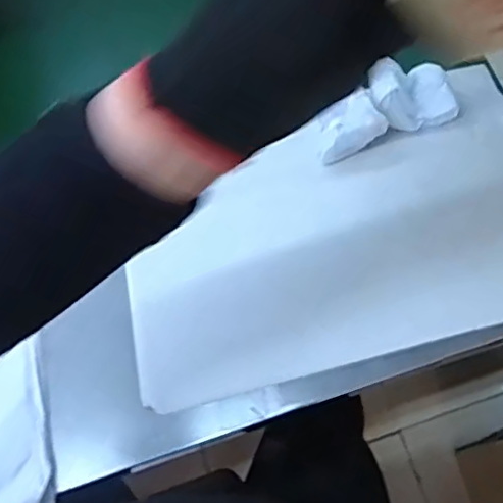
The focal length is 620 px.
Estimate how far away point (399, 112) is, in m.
0.690
